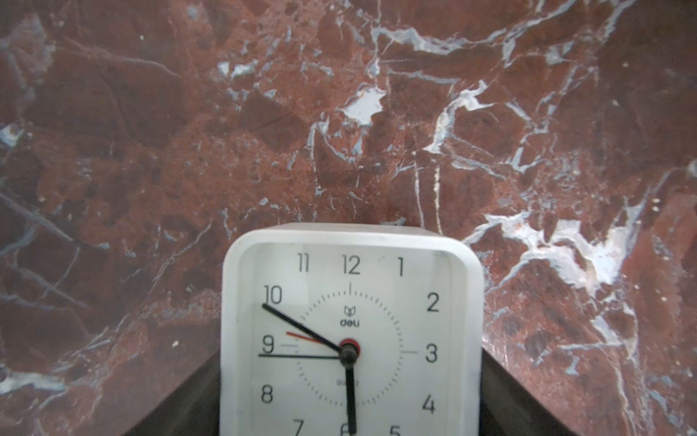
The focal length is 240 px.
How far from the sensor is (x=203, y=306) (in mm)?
119

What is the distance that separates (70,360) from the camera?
0.387 ft

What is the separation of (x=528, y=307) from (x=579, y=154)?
7.5cm

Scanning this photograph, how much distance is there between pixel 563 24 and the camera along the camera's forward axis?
121mm

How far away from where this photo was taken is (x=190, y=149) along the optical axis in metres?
0.119

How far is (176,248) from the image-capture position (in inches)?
4.67

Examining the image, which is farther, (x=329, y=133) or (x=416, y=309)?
(x=329, y=133)

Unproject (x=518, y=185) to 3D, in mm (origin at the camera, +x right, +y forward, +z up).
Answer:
(84, 120, 14)

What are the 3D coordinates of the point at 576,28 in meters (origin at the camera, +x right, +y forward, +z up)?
(0.114, 0.121, 0.087)

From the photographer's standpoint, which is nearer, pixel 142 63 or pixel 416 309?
pixel 416 309

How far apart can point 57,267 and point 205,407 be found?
0.372 feet

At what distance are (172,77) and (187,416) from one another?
13.3 centimetres

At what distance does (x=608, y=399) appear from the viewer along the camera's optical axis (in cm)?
12.0

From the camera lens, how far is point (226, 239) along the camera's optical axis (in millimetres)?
119

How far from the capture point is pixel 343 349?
8.5 cm
